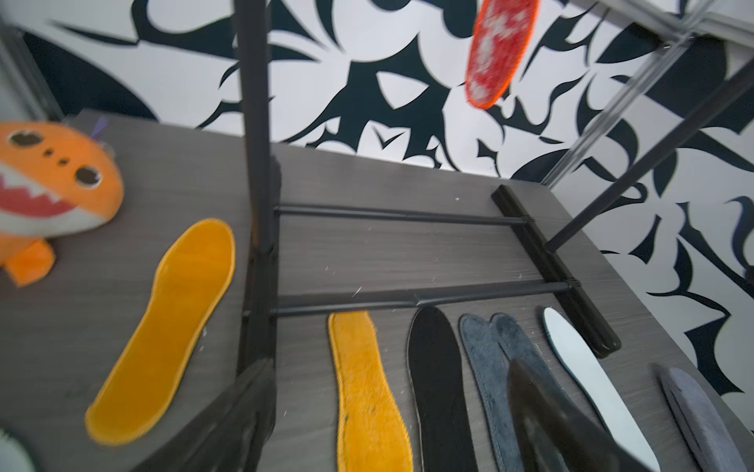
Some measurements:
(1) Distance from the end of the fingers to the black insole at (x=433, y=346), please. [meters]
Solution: around 0.29 meters
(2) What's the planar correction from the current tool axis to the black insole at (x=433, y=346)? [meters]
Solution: 0.07 meters right, 0.21 meters down
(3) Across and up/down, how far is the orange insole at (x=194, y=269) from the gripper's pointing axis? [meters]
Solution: 0.23 meters left, 0.10 meters down
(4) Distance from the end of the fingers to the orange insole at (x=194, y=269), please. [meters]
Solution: around 0.33 meters
